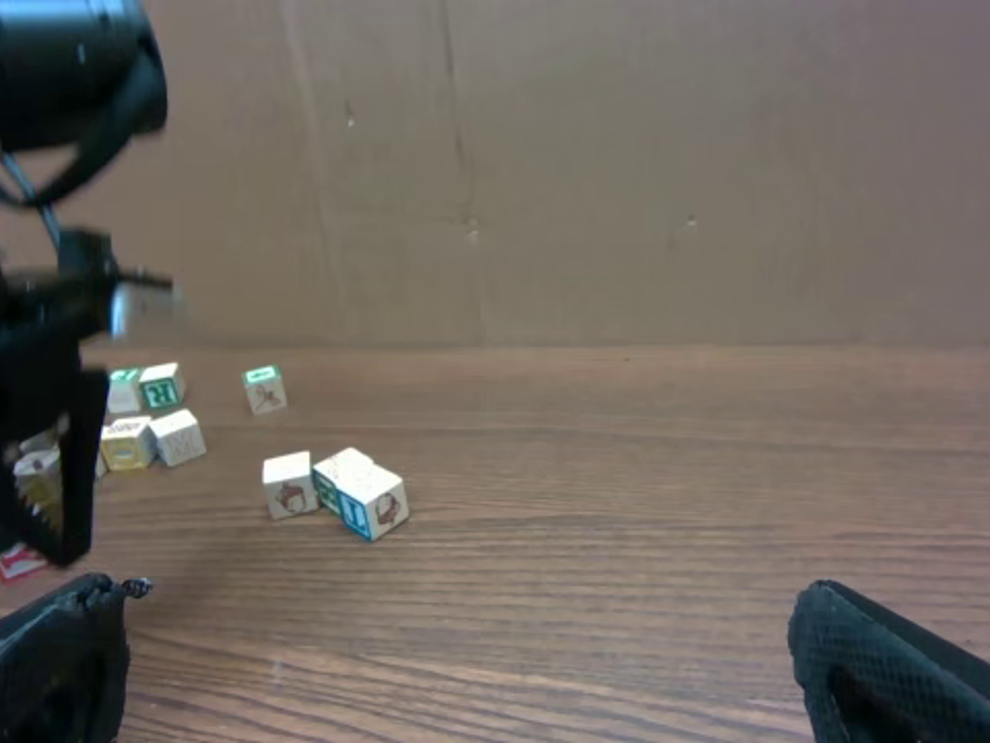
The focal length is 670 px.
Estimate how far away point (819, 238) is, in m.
0.542
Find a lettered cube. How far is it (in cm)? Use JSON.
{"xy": [262, 380], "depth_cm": 56.8}
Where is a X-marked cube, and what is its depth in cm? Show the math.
Position in the image: (124, 436)
Opposite edges: (124, 420), (131, 469)
Size in the image = sqrt((131 - 124)^2 + (469 - 420)^2) = 49 px
Physical size ≈ 3.8 cm
Depth = focal length * physical size / size in the image = 670 * 3.8 / 49 = 52.0 cm
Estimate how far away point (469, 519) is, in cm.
41.5
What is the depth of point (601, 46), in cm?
52.2
